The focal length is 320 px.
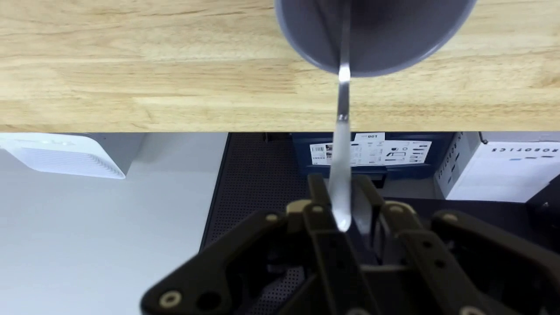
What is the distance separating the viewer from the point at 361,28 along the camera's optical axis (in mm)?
185

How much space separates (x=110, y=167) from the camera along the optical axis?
1003 millimetres

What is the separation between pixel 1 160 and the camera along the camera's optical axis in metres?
1.168

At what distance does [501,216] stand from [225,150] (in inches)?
31.85

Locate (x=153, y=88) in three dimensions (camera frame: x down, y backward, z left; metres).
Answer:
(-0.085, -0.386, 0.154)

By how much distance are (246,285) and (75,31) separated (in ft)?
1.123

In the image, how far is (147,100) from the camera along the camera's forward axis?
15.98 inches

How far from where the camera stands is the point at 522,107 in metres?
0.349

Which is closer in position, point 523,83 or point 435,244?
point 435,244

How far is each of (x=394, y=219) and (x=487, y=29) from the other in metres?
0.247

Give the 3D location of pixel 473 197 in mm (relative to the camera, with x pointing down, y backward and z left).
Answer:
(96, -811, -485)

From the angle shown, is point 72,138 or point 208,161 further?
point 208,161

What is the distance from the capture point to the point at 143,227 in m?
0.981

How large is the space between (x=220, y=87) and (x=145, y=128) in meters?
0.155

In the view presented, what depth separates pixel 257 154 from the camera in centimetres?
104.9

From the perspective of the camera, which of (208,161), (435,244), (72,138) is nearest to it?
(435,244)

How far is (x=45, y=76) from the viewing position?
388mm

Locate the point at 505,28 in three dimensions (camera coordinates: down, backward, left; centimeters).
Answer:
(-11.2, -27.5, -19.2)

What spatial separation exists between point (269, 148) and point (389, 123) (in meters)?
0.678

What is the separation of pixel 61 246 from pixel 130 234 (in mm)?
215

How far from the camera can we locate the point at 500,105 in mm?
350

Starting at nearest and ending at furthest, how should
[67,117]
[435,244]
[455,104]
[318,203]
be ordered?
[435,244], [318,203], [455,104], [67,117]

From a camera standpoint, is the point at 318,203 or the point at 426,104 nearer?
the point at 318,203
